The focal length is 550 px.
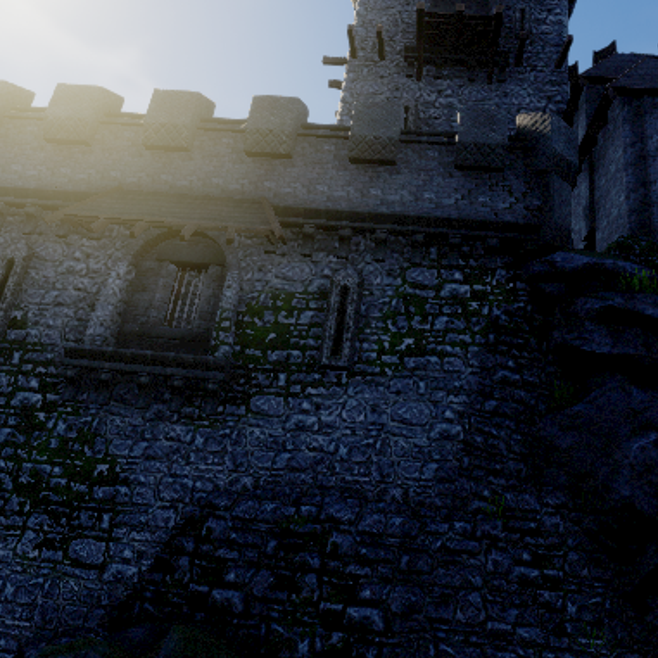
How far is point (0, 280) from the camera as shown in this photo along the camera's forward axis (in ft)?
53.6

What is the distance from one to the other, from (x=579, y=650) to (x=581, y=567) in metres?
1.46

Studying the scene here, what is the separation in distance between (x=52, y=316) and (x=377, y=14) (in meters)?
18.9

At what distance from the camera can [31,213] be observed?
1661cm

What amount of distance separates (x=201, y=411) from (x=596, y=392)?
30.8ft

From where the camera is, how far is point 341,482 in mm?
13486

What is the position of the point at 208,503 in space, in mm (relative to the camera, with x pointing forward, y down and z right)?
(13834, 3942, -2688)

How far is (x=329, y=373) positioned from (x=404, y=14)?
18.7m

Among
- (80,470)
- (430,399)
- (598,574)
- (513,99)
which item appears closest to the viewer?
(598,574)

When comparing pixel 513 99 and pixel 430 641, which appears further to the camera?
pixel 513 99

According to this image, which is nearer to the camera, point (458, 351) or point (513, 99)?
point (458, 351)

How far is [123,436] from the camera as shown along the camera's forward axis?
48.2 feet

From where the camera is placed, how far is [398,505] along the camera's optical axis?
1302 cm

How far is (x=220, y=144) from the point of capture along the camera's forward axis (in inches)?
637

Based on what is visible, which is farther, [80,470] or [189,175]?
[189,175]

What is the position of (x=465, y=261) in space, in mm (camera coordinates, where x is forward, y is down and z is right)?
(14414, -1832, 3690)

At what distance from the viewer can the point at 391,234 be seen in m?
14.9

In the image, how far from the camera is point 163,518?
13984mm

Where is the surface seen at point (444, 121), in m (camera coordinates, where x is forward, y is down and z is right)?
(22.02, -8.74, 4.87)

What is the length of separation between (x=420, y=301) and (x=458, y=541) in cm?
570

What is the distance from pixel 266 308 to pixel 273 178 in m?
3.72

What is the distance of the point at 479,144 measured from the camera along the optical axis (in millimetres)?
14320

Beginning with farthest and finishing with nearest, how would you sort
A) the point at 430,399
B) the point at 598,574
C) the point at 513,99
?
1. the point at 513,99
2. the point at 430,399
3. the point at 598,574
